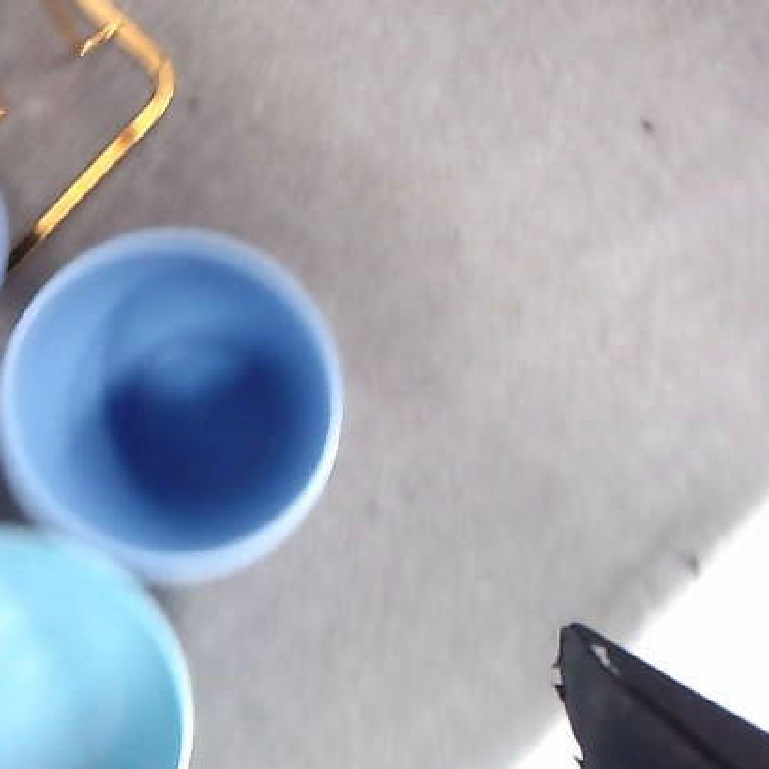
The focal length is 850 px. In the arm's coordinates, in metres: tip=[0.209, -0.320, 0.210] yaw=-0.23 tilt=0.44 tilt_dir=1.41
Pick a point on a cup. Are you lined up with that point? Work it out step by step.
Cup: pixel (167, 394)
Going straight down, the gripper lands at: (284, 573)
Gap right in the image ~ -0.042 m
Gap up in the image ~ 0.065 m
Image right, in the arm's axes = (cos(yaw), sin(yaw)) = (cos(-0.23), sin(-0.23)) = (0.974, -0.228)
Image up, in the arm's axes = (-sin(yaw), cos(yaw)) = (0.228, 0.974)
Move = gap right * image right + gap up * image up = -0.042 * (0.974, -0.228) + 0.065 * (0.228, 0.974) = (-0.026, 0.073) m
Target = tip + move = (0.209, -0.320) + (-0.026, 0.073) = (0.183, -0.247) m
Length of the move = sqrt((-0.026)**2 + 0.073**2) = 0.077 m
Lined up (within 0.02 m)? 0.077 >= 0.02, so no
